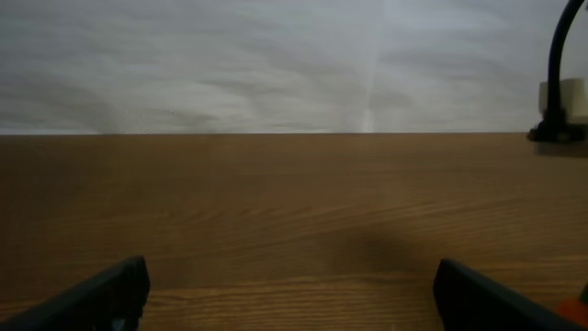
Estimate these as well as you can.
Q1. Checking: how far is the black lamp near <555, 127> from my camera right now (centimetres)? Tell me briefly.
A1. 20 cm.

